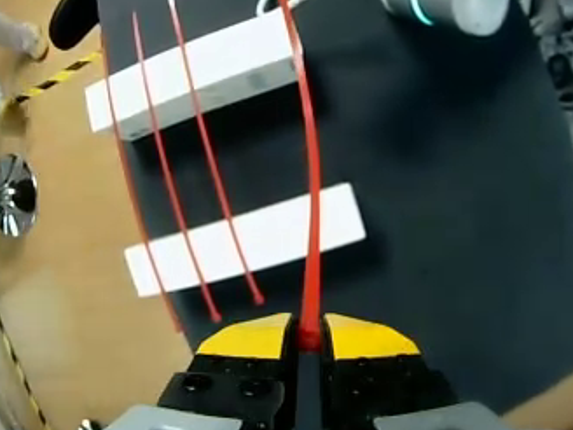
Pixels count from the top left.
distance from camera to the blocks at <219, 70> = 39.5 centimetres
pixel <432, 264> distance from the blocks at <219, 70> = 38.8 centimetres
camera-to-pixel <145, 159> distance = 52.8 centimetres
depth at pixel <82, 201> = 135.5 centimetres
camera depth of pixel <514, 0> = 45.3 centimetres
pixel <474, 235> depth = 49.4 centimetres
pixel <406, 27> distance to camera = 47.7 centimetres
